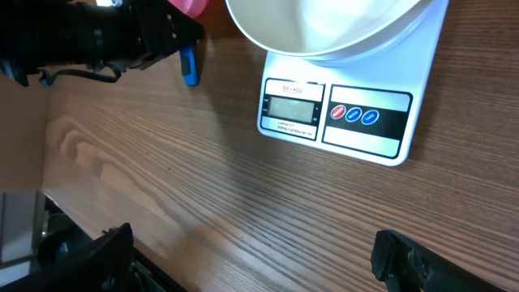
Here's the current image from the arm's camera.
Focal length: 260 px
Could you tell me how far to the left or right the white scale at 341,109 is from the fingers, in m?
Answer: 0.076 m to the right, more or less.
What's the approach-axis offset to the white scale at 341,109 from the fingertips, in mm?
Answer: Estimated 160 mm.
